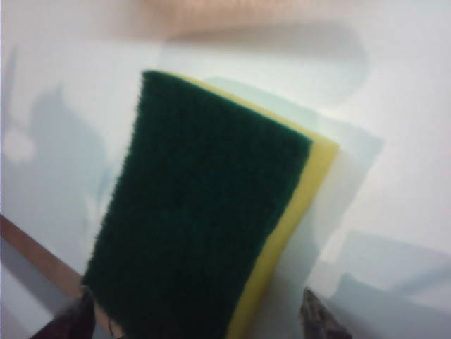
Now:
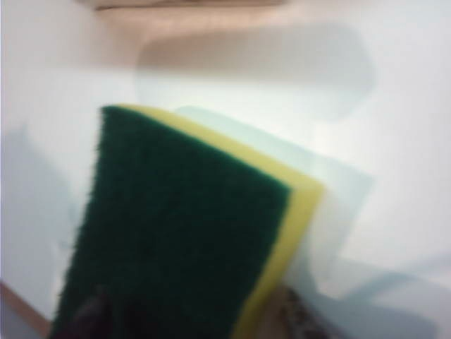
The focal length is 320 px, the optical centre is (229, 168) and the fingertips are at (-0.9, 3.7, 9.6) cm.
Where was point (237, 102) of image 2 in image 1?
[260, 72]
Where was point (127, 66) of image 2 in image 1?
[160, 40]
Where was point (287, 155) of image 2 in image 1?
[304, 119]
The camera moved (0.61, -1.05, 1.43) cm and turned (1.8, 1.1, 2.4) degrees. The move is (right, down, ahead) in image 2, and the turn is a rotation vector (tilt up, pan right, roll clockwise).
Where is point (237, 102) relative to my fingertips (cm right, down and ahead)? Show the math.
Match in image 1: (260, 72)
Lens distortion: small
Without the rotation = (260, 72) rotated by (-1.8, -1.1, -2.4) degrees = (250, 82)
Parallax in y = 82 - 102 = -20 px
Pixels from centre = 82 - 168 = -86 px
Depth = (focal length * move down - pixels from centre * move ahead) / parallax = (320 * (-1.05) - (-86) * 1.43) / (-20) = (-336 - (-122.98)) / (-20) = -213.02 / (-20) = 10.7 cm
Right of the camera = (x - centre x) * depth / focal length = (237 - 229) * 10.7 / 320 = 0.3 cm
Down from the camera = (y - centre y) * depth / focal length = (102 - 168) * 10.7 / 320 = -2.2 cm
From the fingertips = (right, down, depth) - fingertips = (0.3, -2.2, 10.7) - (-0.9, 3.7, 9.6) = (1.2, -5.9, 1.1) cm
Would the fingertips close on that exact spot? no
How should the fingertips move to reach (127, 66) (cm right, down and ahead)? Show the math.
Match in image 1: (160, 40)
Lens distortion: small
Without the rotation = (160, 40) rotated by (-1.8, -1.1, -2.4) degrees = (149, 54)
Parallax in x = 149 - 127 = 22 px
Pixels from centre = 149 - 229 = -80 px
Depth = (focal length * move right - pixels from centre * move ahead) / parallax = (320 * 0.61 - (-80) * 1.43) / 22 = (195.2 - (-114.4)) / 22 = 309.6 / 22 = 14.1 cm
Right of the camera = (x - centre x) * depth / focal length = (127 - 229) * 14.1 / 320 = -4.5 cm
Down from the camera = (y - centre y) * depth / focal length = (66 - 168) * 14.1 / 320 = -4.5 cm
From the fingertips = (right, down, depth) - fingertips = (-4.5, -4.5, 14.1) - (-0.9, 3.7, 9.6) = (-3.6, -8.2, 4.5) cm
Would the fingertips close on that exact spot? no
